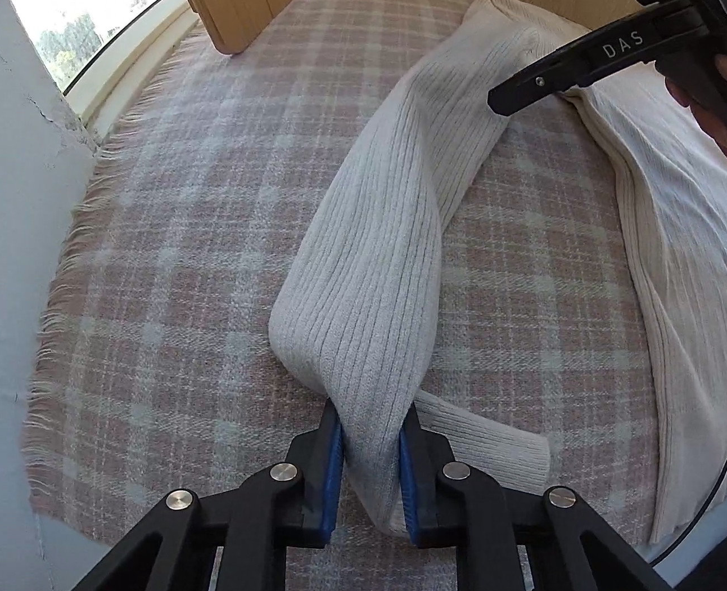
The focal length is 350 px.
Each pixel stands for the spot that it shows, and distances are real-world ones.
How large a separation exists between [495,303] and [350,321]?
0.221ft

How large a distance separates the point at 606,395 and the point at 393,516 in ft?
0.371

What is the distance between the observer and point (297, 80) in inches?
6.98

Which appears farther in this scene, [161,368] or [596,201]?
[596,201]

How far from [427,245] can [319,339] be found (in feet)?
0.172

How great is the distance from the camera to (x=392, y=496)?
99 millimetres

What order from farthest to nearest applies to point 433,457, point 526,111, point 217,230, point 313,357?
point 526,111, point 217,230, point 313,357, point 433,457

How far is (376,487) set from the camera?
9.9 cm

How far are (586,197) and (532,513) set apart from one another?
17.7 centimetres

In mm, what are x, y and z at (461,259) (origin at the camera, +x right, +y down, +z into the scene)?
(42, -16, 145)

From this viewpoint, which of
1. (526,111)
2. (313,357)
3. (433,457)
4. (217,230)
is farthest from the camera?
(526,111)

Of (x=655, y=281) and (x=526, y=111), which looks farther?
(x=526, y=111)

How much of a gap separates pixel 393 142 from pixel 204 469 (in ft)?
0.511

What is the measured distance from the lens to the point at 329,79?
0.586ft

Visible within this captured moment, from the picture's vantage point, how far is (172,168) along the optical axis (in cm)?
15.3

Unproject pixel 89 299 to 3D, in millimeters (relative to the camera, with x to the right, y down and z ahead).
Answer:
(-134, 0, 129)

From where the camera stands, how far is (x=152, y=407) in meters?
0.116

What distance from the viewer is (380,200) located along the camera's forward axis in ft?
0.426

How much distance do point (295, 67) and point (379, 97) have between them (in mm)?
62

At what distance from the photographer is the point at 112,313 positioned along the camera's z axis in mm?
127

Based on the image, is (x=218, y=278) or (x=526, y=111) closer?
(x=218, y=278)

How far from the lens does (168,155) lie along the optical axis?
156 millimetres

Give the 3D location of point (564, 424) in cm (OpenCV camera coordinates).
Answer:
(8.8, 5.5, 12.3)
